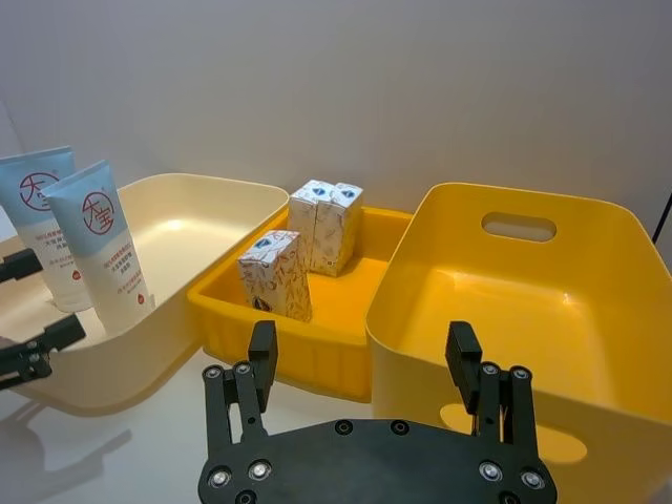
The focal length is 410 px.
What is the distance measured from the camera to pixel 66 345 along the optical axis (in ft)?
0.85

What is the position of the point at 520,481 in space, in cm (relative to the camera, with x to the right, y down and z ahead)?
(4.8, 6.0, 10.7)

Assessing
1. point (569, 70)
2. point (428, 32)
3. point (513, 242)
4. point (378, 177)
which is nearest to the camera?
point (569, 70)

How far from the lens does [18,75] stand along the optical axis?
2.187ft

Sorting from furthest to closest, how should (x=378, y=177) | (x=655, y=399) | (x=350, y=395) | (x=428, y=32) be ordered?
(x=378, y=177)
(x=428, y=32)
(x=350, y=395)
(x=655, y=399)

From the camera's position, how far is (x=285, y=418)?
0.34 m

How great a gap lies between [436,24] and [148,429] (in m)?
0.46

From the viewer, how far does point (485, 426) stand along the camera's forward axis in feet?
0.42

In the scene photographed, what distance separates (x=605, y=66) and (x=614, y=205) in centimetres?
13.6

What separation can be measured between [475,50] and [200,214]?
1.454ft

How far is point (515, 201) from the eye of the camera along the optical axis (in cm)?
46.0

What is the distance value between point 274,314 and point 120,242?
16.9 cm

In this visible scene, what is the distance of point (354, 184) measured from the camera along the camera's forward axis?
1.734 ft

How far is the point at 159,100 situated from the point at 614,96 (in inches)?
21.91

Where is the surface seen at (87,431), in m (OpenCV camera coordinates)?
(-0.203, 0.145, 0.332)

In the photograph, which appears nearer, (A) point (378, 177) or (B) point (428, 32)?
(B) point (428, 32)

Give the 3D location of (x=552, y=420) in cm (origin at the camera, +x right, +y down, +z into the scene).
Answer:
(11.6, 9.1, 22.1)

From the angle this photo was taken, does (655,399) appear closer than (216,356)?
Yes

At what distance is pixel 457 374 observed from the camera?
15.6cm

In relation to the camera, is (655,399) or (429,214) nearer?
(655,399)

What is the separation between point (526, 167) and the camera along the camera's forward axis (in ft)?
1.45

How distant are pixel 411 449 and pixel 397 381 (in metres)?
0.14

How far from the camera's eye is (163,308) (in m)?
0.35
